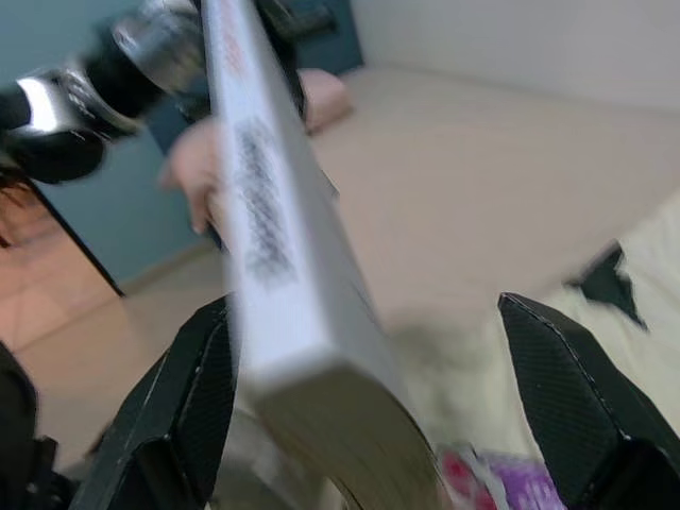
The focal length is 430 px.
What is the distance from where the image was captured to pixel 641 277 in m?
0.555

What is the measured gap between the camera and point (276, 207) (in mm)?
87

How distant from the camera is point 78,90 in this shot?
1.025 ft

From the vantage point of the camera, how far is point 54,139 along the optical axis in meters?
0.317

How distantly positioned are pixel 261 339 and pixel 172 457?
23mm

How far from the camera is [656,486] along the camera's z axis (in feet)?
0.211

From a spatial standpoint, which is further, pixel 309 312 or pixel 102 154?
pixel 102 154

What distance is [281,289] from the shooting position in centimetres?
8.0

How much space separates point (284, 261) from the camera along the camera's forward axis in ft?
0.267

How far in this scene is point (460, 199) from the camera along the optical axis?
831mm

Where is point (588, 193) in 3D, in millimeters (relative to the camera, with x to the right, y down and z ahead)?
(451, -97, 781)

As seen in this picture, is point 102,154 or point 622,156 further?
point 622,156

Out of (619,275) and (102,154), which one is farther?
(619,275)

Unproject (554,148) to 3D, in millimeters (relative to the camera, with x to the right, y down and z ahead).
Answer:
(422, -196, 848)

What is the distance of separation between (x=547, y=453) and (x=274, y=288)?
0.209 ft

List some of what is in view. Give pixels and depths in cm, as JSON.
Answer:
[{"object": "book", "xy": [286, 286], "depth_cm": 8.0}]
